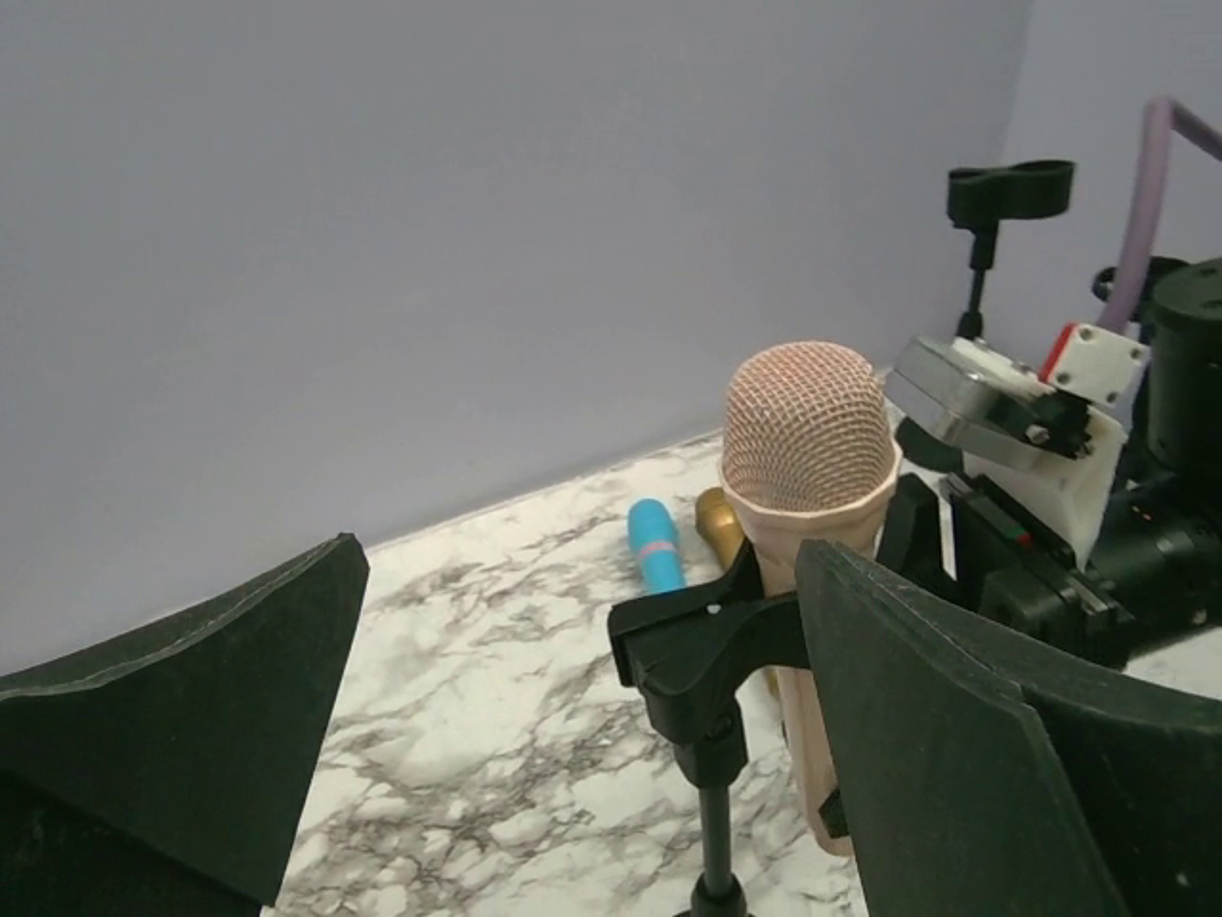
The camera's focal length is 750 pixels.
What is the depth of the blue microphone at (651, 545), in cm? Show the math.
Real size ≈ 4.1 cm
Edges: (631, 549), (676, 541)
Apparent size = √((676 − 631)² + (549 − 541)²) = 46 px
Depth = focal length × real size / apparent size = 750 × 4.1 / 46 = 66.8 cm
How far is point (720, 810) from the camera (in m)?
0.271
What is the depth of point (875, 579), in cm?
11.6
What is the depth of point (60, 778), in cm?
7.0
